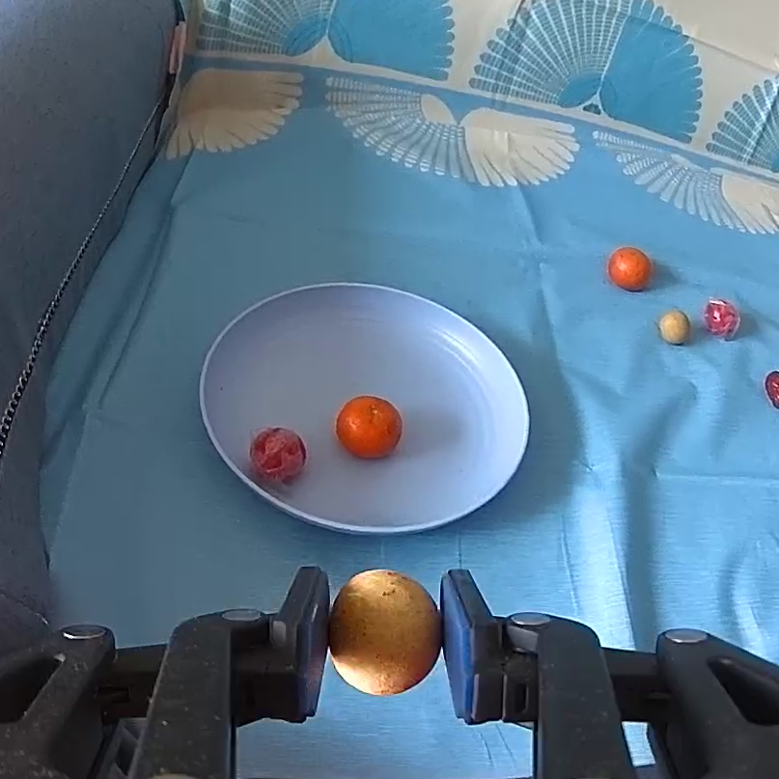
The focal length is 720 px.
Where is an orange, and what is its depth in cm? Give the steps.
Location: (369, 426)
Edge pixels: (336, 420), (401, 433)
Size in the image = sqrt((401 - 336)^2 + (433 - 420)^2) = 66 px
Actual size ≈ 3.8 cm
Depth = focal length * actual size / size in the image = 720 * 3.8 / 66 = 41.5 cm
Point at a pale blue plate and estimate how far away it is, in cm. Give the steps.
Location: (315, 347)
Edge pixels: (201, 409), (528, 409)
Size in the image = 528 - 201 = 327 px
Actual size ≈ 19.9 cm
Depth = focal length * actual size / size in the image = 720 * 19.9 / 327 = 43.8 cm
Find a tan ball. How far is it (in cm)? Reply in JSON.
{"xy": [385, 622], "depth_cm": 12.8}
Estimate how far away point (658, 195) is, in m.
0.697
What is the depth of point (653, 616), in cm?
38.2
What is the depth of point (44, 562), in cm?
32.2
